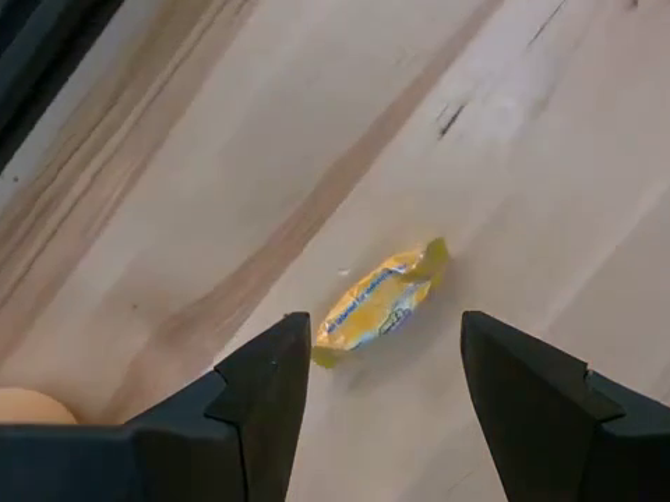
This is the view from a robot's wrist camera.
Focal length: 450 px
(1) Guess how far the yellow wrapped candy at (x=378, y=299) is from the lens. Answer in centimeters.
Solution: Approximately 14.6 centimeters.
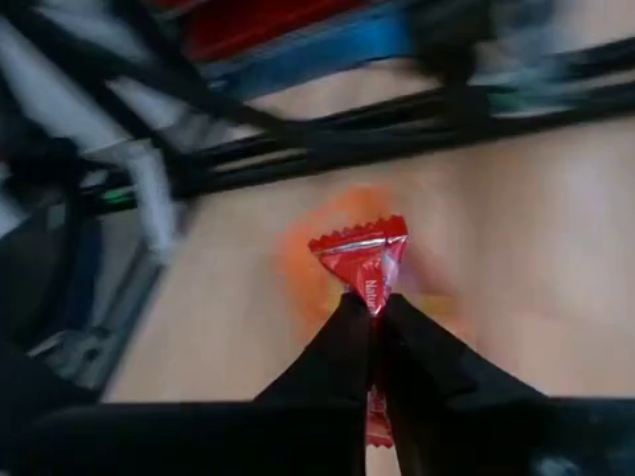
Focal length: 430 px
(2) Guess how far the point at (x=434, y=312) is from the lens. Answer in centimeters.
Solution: Approximately 31.6 centimeters.
